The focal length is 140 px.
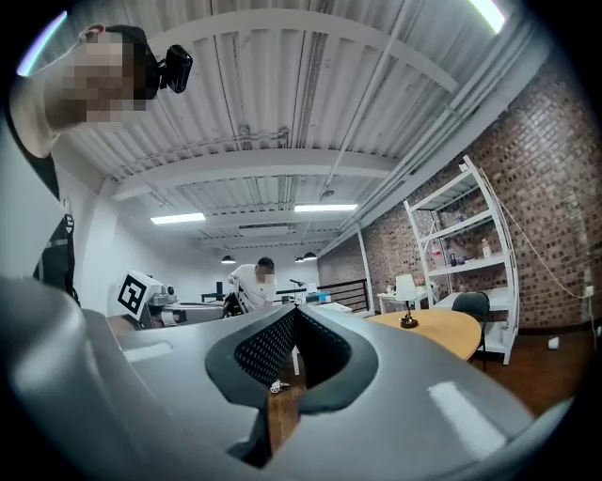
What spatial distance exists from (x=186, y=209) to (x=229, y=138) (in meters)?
2.447

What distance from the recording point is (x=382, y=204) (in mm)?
3015

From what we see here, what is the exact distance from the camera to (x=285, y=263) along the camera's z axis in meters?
5.488

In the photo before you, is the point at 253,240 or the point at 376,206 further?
the point at 253,240

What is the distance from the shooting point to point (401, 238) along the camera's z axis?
8.320 ft

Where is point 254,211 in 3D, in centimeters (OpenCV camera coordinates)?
(-112.0, -59.3, 367.7)

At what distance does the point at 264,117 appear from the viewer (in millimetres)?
1422

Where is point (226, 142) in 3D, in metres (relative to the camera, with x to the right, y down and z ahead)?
(-0.951, -1.249, 1.606)

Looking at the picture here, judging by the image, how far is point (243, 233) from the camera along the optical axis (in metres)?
4.175

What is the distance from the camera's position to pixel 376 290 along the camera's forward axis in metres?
3.358

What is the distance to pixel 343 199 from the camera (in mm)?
3566

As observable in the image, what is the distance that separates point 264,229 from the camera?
408.5 centimetres

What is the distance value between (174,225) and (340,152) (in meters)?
4.481

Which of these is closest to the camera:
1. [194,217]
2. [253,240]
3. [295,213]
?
[194,217]

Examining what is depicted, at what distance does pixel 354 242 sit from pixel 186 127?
493.9 cm

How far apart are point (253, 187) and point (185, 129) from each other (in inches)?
62.70

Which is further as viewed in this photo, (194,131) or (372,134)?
(372,134)
